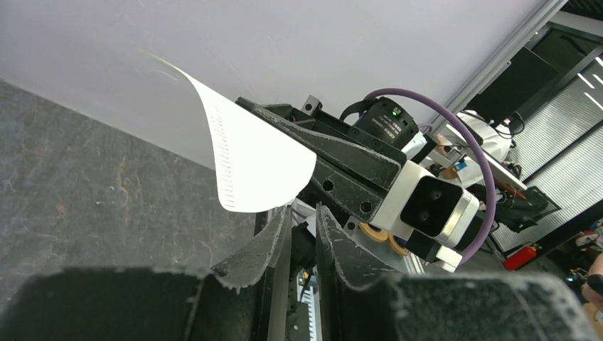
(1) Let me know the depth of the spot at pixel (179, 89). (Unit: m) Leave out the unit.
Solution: 0.756
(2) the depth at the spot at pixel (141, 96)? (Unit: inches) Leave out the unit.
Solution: 30.0
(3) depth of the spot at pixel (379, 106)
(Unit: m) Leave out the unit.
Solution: 0.316
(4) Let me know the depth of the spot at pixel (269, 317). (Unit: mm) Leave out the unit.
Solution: 71
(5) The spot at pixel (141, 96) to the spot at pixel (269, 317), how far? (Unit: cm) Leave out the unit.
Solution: 83.0
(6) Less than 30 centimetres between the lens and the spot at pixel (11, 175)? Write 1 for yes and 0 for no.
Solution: 0
